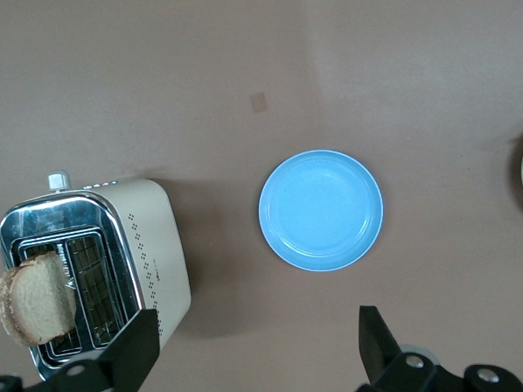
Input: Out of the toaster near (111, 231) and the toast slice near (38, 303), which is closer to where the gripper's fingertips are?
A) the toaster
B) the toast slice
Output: A
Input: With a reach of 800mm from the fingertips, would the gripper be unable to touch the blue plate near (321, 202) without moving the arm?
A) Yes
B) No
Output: B
